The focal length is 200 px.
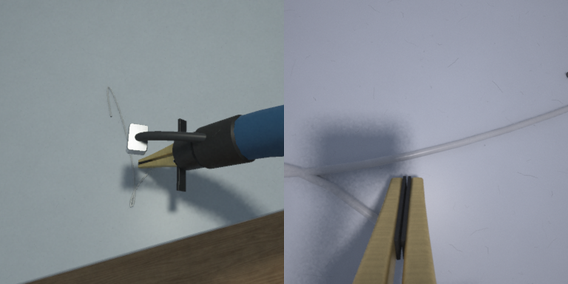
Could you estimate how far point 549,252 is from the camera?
122 millimetres

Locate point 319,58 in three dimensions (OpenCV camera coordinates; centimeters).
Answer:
(-6.4, -5.0, 12.2)

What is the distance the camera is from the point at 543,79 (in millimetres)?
144

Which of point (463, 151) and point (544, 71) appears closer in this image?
point (463, 151)

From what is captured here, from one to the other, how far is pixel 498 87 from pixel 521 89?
0.017m

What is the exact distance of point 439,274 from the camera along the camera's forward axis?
0.110 metres

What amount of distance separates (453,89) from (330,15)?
0.298ft

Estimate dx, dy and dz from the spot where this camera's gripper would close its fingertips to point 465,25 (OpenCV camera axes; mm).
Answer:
(38, -106, 31)

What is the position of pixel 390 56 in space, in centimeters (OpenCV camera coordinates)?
(-2.3, -5.5, 12.9)

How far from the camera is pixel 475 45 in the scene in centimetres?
14.0

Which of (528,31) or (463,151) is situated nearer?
(463,151)

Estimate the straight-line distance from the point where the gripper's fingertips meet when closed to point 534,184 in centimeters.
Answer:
8.1

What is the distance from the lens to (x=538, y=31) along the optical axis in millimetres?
151

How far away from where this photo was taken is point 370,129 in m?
0.119

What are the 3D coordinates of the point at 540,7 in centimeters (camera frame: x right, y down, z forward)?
(8.8, -10.4, 15.6)

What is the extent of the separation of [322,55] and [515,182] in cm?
14.2

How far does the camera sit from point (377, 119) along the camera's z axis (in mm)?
121

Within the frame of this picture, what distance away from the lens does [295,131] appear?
0.369 ft

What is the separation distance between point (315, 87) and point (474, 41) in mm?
108

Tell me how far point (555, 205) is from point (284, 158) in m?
0.163

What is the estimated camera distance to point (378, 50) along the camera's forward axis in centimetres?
12.9

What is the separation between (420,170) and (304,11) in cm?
12.3
